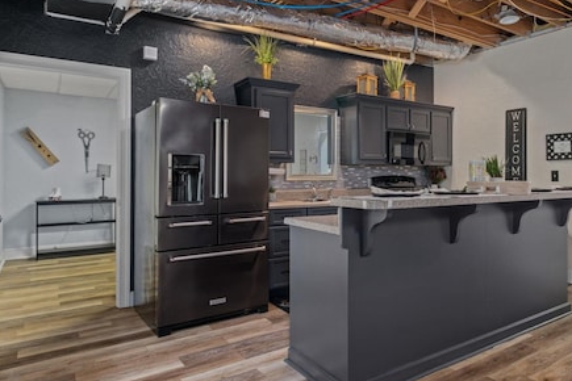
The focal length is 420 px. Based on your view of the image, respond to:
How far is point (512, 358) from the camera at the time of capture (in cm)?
269

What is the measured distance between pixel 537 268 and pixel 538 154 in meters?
2.04

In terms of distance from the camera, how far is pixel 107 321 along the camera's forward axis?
12.4 ft

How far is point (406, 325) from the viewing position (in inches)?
97.9

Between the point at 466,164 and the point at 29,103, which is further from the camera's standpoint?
the point at 29,103

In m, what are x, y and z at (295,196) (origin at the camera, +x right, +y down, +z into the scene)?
(0.12, 0.06, 4.82)

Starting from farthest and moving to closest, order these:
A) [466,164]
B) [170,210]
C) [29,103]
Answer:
[29,103]
[466,164]
[170,210]

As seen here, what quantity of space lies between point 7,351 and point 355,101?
12.6ft

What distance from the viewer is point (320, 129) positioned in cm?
507

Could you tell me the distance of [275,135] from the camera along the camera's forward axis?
448cm

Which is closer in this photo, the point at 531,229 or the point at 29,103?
the point at 531,229

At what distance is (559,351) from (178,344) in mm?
2665

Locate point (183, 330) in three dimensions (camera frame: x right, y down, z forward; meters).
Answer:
(-0.78, 1.09, 3.49)

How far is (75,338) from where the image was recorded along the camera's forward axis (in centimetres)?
342

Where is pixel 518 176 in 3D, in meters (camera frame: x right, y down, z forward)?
(2.81, -0.16, 4.80)

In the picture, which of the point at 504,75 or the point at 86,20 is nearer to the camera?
the point at 86,20

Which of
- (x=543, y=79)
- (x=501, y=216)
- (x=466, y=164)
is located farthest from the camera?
(x=466, y=164)

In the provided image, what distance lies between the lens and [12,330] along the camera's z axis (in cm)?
364

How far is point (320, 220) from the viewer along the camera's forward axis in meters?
2.60

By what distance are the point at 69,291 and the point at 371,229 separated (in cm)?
380

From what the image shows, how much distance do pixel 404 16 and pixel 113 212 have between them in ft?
18.0

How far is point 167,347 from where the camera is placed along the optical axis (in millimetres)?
3182

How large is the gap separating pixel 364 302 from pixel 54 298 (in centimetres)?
347
